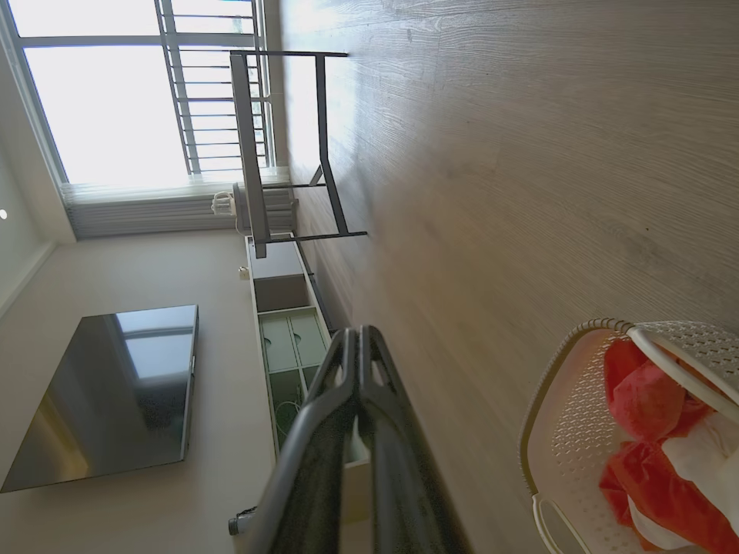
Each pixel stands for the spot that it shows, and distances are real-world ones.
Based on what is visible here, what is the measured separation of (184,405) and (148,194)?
2333mm

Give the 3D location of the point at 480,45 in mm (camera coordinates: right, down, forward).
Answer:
(247, -516, 849)

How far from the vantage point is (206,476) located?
1.519 metres

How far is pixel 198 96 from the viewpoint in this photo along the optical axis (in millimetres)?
3243

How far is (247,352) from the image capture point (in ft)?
7.057

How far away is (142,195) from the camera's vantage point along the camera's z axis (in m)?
3.260

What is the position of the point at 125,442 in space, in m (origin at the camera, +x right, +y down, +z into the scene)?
(-1.006, 0.687, 1.516)

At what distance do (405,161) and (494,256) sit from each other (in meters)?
0.593

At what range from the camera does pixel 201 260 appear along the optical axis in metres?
2.986

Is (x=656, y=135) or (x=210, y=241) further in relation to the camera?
(x=210, y=241)

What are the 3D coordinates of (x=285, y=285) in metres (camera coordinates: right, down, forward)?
(-0.513, 0.054, 2.321)

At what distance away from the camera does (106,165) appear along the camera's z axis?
3.276 metres

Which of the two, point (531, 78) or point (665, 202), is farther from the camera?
point (531, 78)

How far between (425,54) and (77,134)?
3.348m

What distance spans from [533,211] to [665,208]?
25.9 cm

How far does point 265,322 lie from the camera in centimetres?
227.5

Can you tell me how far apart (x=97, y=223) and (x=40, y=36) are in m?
1.485

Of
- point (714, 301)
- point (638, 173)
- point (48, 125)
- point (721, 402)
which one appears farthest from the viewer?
point (48, 125)

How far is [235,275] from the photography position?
9.297 feet

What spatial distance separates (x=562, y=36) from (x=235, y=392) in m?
1.890

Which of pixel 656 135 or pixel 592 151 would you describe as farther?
pixel 592 151

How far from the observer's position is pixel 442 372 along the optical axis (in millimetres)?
1183

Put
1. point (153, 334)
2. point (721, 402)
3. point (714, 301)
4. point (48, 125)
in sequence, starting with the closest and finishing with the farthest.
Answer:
point (721, 402) < point (714, 301) < point (153, 334) < point (48, 125)
